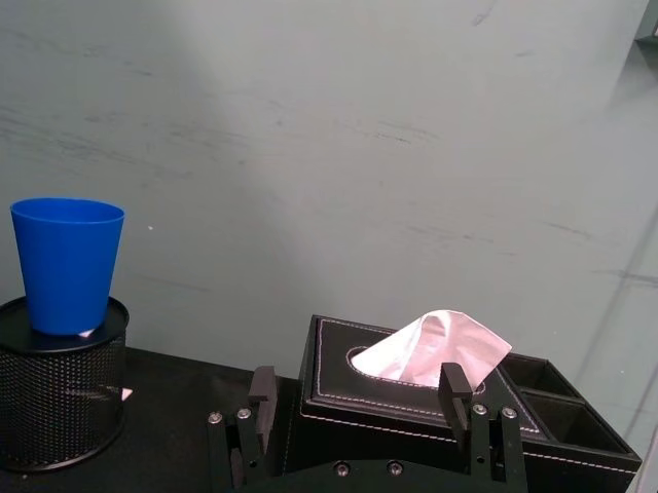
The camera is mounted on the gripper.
How far from the camera would you say point [600, 459] is? Use inches. Answer in JSON.
Answer: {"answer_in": 10.6}
the depth at point [25, 434]? Use inches. Answer in JSON.
Answer: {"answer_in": 10.3}
Point [595, 315] or point [520, 51]: which one is farther away from the camera? Answer in JSON.
Answer: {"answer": "point [595, 315]"}
Say the depth of point [442, 66]. Use inches. Answer in JSON.
Answer: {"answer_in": 22.7}
distance from point [442, 66] to point [513, 184]? Use inches. Answer in JSON.
Answer: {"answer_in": 8.2}
Quick one: depth of point [618, 356]? Use inches. Answer in JSON.
Answer: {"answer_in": 27.9}
